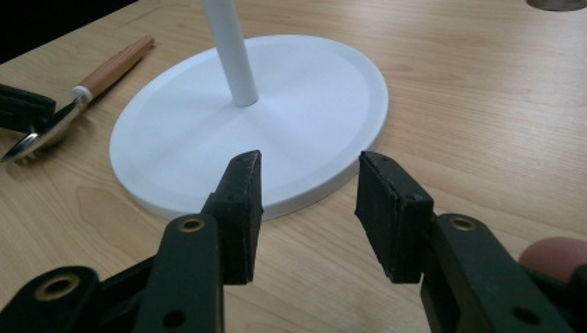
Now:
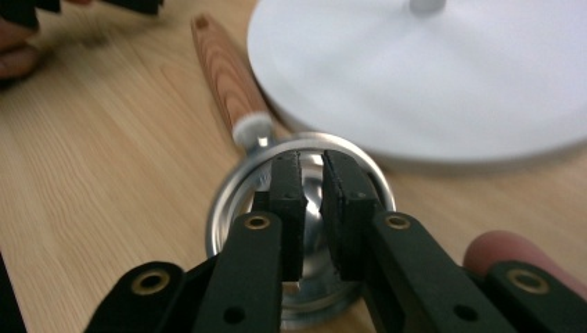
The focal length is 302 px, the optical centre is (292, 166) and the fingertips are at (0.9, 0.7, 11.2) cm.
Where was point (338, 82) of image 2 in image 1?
[174, 163]
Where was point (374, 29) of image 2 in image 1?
[208, 120]
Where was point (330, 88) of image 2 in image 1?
[167, 168]
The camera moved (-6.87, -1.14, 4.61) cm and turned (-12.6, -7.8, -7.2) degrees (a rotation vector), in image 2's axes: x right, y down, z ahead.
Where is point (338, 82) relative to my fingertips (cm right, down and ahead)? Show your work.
Match in image 1: (174, 163)
Lens distortion: small
With the camera's turn undone = (174, 163) rotated by (12.6, 7.8, 7.2) degrees = (222, 85)
Shift in x = 222 - 338 = -116 px
Pixels from centre = 222 - 292 = -70 px
Depth = (focal length · move right - pixels from centre · move ahead) / shift = (302 · (-6.87) - (-70) · 4.61) / (-116) = (-2074.74 - (-322.7)) / (-116) = -1752.04 / (-116) = 15.1 cm
Right of the camera = (x - centre x) · depth / focal length = (338 - 292) · 15.1 / 302 = 2.3 cm
Down from the camera = (y - centre y) · depth / focal length = (82 - 166) · 15.1 / 302 = -4.2 cm
Offset = (right, down, depth) - fingertips = (2.3, -4.2, 15.1) - (0.9, 0.7, 11.2) = (1.4, -4.9, 3.9) cm
Between the fingers? no
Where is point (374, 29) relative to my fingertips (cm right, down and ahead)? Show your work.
Match in image 1: (208, 120)
Lens distortion: small
With the camera's turn undone = (208, 120) rotated by (12.6, 7.8, 7.2) degrees = (258, 43)
Shift in x = 258 - 374 = -116 px
Pixels from centre = 258 - 292 = -34 px
Depth = (focal length · move right - pixels from centre · move ahead) / shift = (302 · (-6.87) - (-34) · 4.61) / (-116) = (-2074.74 - (-156.74)) / (-116) = -1918 / (-116) = 16.5 cm
Right of the camera = (x - centre x) · depth / focal length = (374 - 292) · 16.5 / 302 = 4.5 cm
Down from the camera = (y - centre y) · depth / focal length = (29 - 166) · 16.5 / 302 = -7.5 cm
Offset = (right, down, depth) - fingertips = (4.5, -7.5, 16.5) - (0.9, 0.7, 11.2) = (3.6, -8.2, 5.3) cm
Between the fingers? no
